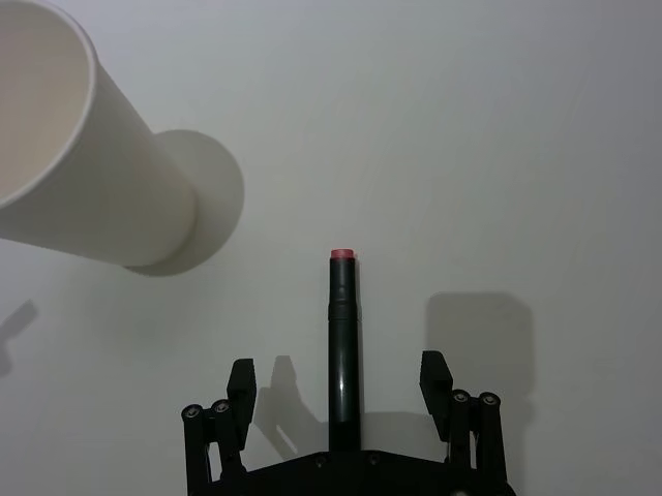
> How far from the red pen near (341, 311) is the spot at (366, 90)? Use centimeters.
14.1 cm.
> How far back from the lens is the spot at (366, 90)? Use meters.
0.253 m.
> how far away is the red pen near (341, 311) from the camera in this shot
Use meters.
0.201 m.
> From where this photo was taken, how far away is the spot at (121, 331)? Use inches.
9.0 in.
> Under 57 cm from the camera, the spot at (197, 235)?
Yes.
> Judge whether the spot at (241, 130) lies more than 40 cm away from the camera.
No.
